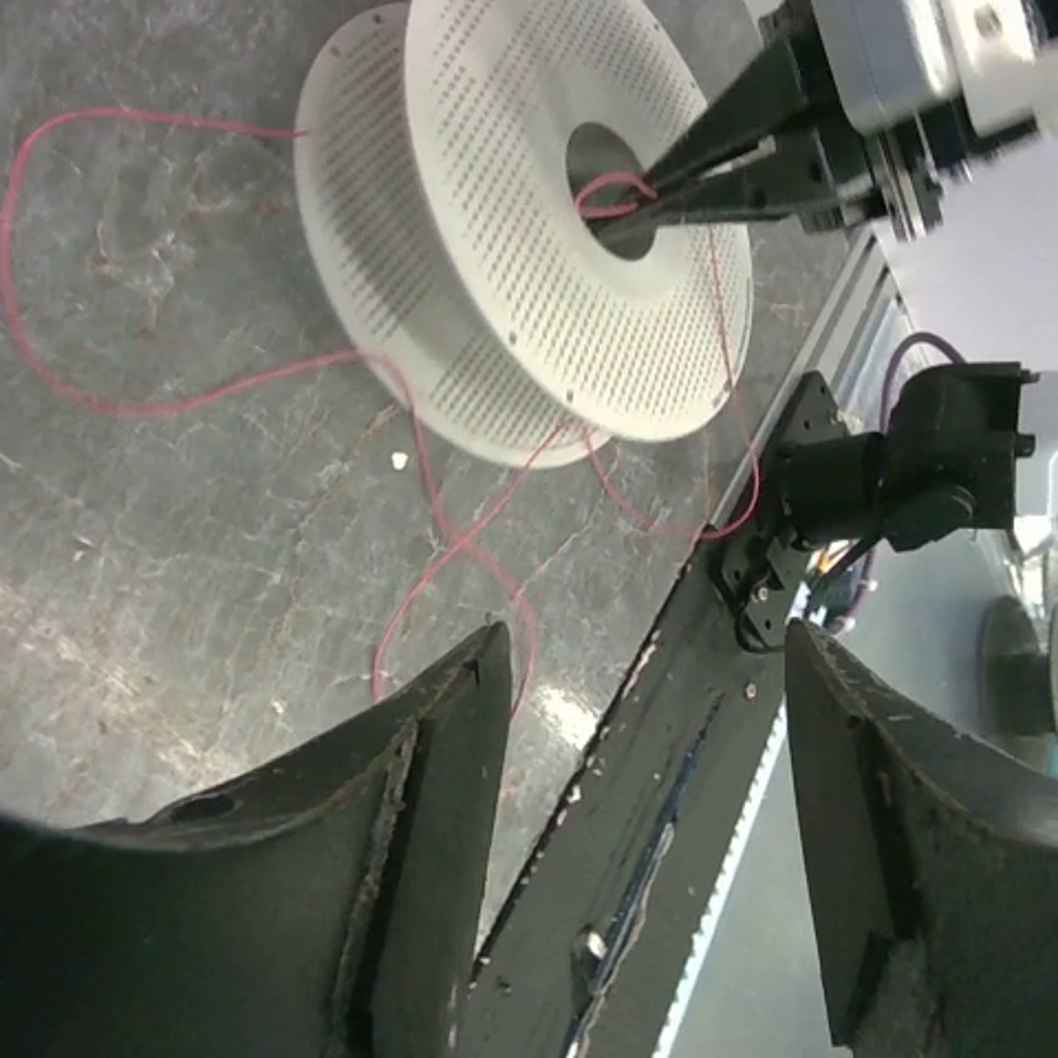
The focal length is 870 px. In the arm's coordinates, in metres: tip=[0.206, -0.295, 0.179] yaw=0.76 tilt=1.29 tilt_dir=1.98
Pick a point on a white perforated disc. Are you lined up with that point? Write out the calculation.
White perforated disc: at (395, 296)
Where the gripper would land if it went straight down: (206, 693)
Error right in the picture ≈ 0.049 m
Error up in the picture ≈ 0.152 m
Picture right, in the arm's axes = (cos(yaw), sin(yaw)) = (cos(0.76), sin(0.76)) = (0.725, 0.689)
Picture up, in the arm's axes = (-sin(yaw), cos(yaw)) = (-0.689, 0.725)
Move = error right × picture right + error up × picture up = 0.049 × (0.725, 0.689) + 0.152 × (-0.689, 0.725) = (-0.069, 0.144) m
New position = tip + move = (0.206, -0.295) + (-0.069, 0.144) = (0.137, -0.151) m
Length of the move = √((-0.069)² + 0.144²) = 0.160 m
Lined up (within 0.02 m)? 0.160 ≥ 0.02, so no
